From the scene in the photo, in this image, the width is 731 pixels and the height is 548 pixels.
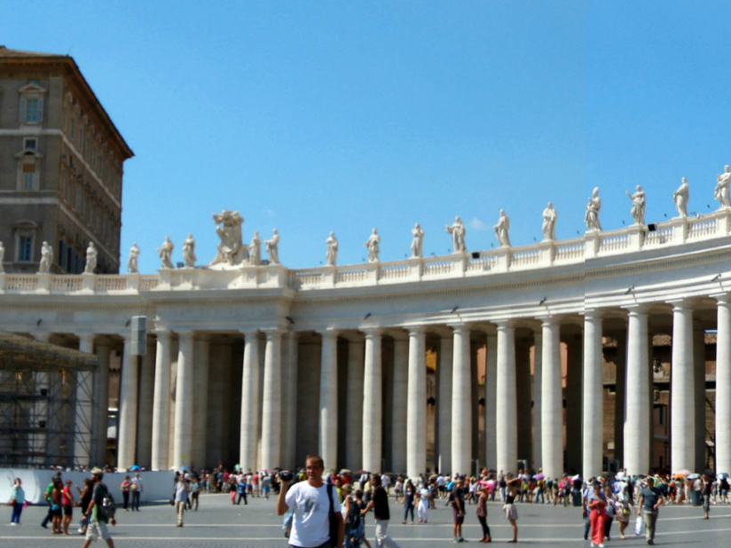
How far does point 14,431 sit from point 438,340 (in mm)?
23604

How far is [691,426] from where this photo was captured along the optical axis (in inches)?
2310

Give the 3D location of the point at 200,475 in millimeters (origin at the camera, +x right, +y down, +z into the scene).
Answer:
(-8621, 10762, 71749)

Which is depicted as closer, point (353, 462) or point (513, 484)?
point (513, 484)

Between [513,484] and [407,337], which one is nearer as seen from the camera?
[513,484]

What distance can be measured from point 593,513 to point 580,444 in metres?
44.9

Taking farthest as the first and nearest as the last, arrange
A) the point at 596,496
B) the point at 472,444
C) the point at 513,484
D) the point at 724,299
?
the point at 472,444 → the point at 724,299 → the point at 513,484 → the point at 596,496

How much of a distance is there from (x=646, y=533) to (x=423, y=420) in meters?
39.4

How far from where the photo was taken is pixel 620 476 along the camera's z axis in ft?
151

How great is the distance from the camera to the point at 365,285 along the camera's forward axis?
74.5m

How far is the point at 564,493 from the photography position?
194 ft

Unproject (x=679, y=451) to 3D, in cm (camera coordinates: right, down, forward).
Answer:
(1451, 832, 5893)

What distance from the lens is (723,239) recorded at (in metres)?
56.7

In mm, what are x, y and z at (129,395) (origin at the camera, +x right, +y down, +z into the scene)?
(-13332, 7027, 78255)

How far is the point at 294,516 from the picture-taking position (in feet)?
47.3

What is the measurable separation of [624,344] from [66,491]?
44916mm

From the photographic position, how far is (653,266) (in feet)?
199

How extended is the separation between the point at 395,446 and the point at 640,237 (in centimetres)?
2090

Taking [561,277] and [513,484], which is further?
[561,277]

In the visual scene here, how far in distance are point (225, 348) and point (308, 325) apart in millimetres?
7809

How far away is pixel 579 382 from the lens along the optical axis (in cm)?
7392

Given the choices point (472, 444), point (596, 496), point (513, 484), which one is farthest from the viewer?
point (472, 444)

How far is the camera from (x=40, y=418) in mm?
74454
